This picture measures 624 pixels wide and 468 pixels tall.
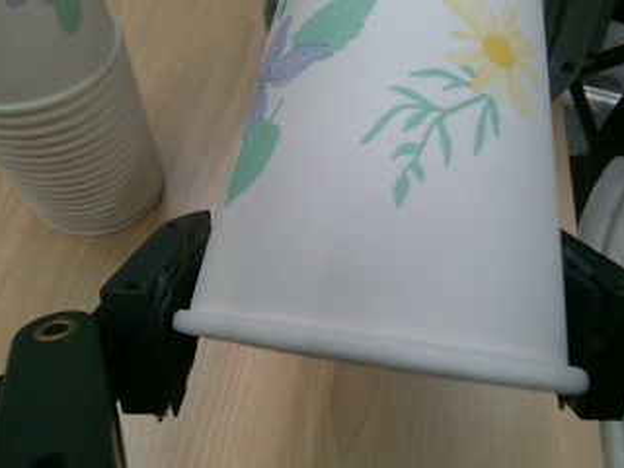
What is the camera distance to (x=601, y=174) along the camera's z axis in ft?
1.008

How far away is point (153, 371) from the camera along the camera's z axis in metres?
0.074

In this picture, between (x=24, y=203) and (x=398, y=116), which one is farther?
(x=24, y=203)

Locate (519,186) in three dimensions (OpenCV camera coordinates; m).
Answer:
(0.031, -0.007, 0.064)

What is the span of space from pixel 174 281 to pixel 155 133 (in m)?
0.216

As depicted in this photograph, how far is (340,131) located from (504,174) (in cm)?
2.5

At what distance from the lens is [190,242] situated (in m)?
0.087

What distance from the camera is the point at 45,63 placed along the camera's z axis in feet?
0.466

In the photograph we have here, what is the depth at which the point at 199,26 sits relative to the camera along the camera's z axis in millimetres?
317

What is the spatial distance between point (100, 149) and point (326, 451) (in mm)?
169

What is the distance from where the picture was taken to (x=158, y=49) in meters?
0.300

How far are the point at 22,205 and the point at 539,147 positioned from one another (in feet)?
0.840

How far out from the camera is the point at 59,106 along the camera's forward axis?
6.06 inches

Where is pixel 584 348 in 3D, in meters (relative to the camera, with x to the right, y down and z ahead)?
(0.047, 0.020, 0.073)

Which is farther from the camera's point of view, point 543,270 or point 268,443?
point 268,443

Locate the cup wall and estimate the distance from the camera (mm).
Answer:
[385,195], 60 mm

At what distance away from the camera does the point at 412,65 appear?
64mm

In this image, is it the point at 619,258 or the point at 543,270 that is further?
the point at 619,258
